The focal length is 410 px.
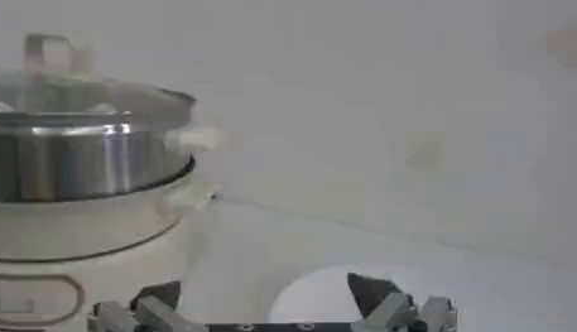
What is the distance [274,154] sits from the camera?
73.2 centimetres

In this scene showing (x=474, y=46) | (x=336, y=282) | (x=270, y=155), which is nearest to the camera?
(x=336, y=282)

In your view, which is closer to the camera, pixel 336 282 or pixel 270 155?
pixel 336 282

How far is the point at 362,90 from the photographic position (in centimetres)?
67.0

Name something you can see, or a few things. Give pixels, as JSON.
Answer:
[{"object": "clear glass lid", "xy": [42, 100]}]

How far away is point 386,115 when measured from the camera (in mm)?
671

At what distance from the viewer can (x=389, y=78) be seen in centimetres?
65.7

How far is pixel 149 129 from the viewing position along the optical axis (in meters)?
0.362

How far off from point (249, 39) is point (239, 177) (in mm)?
242

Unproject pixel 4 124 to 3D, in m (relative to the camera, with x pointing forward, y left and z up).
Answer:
(0.295, 0.218, 0.032)

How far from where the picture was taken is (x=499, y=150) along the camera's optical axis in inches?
25.48

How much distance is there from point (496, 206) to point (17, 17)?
973 millimetres

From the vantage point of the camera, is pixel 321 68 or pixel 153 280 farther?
pixel 321 68

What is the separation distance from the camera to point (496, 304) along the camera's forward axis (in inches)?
20.81

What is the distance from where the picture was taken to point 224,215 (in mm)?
712

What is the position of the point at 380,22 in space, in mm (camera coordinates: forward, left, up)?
(640, -135, 213)

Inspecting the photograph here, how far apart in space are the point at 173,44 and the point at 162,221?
440 millimetres

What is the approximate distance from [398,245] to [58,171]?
519mm
